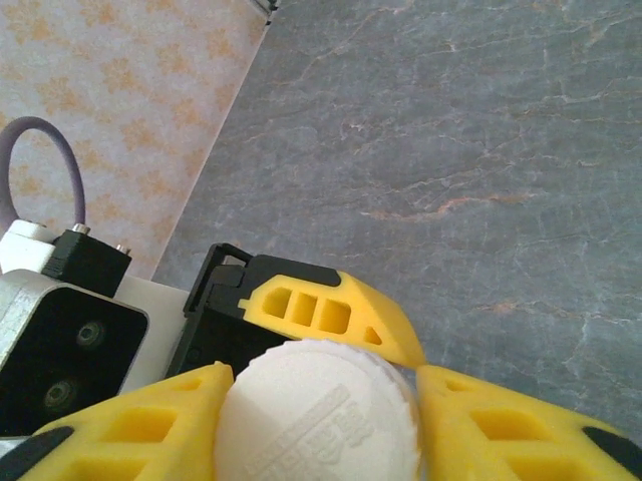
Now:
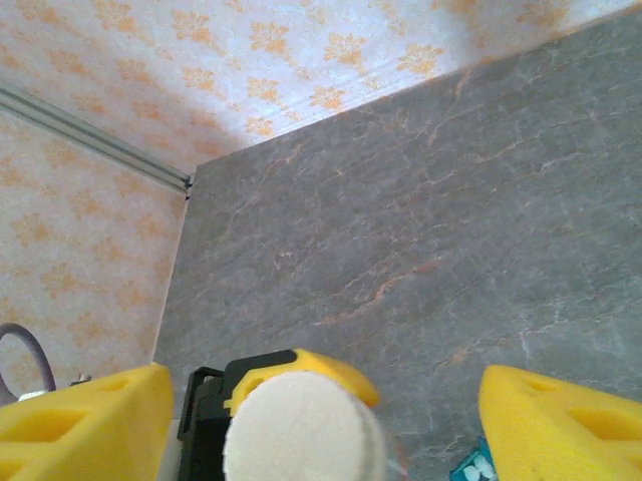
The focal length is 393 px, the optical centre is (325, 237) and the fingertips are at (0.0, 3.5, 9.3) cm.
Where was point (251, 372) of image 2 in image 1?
[278, 277]
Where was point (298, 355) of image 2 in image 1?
[342, 279]
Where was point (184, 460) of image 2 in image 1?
[184, 339]
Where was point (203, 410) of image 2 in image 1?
[214, 298]
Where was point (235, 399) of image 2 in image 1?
[252, 302]
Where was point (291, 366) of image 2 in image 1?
[329, 291]
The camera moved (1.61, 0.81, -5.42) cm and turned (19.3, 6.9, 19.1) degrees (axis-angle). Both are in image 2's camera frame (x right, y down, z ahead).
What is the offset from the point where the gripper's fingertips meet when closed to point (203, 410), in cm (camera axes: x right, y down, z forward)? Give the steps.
Match in image 1: (214, 298)
Lens distortion: small
With the camera's turn undone = (214, 298) rotated by (-19.3, -6.9, -19.1) degrees = (198, 501)
Shift in y = 501 − 410 = 91 px
Pixels from centre = 501 − 237 = 264 px
Depth = (focal length × move down − pixels from centre × move ahead) ÷ shift = (393 × 0.81 − 264 × (-5.42)) ÷ 91 = (318.33 − (-1430.88)) ÷ 91 = 1749.21 ÷ 91 = 19.2 cm
Right of the camera = (x − centre x) × depth ÷ focal length = (203 − 325) × 19.2 ÷ 393 = -6.0 cm
Down from the camera = (y − centre y) × depth ÷ focal length = (410 − 237) × 19.2 ÷ 393 = 8.5 cm
Offset = (right, down, depth) − fingertips = (-6.0, 8.5, 19.2) − (0.0, 3.5, 9.3) = (-6.0, 5.0, 9.9) cm
Between the fingers? no
